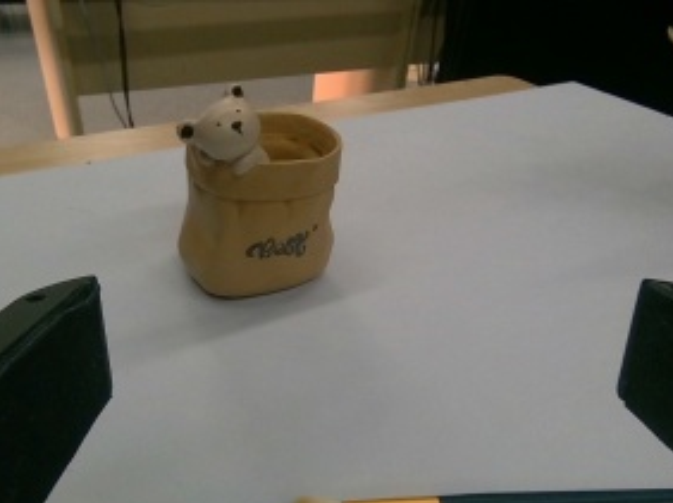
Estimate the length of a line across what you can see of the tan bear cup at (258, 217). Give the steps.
Physical size ≈ 10.0 cm
Opposite edges: (252, 294), (267, 114)
Size in the image = sqrt((267 - 252)^2 + (294 - 114)^2) = 181 px
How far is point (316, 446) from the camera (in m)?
0.208
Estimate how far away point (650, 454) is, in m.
0.218
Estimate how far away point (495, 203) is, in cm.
38.5
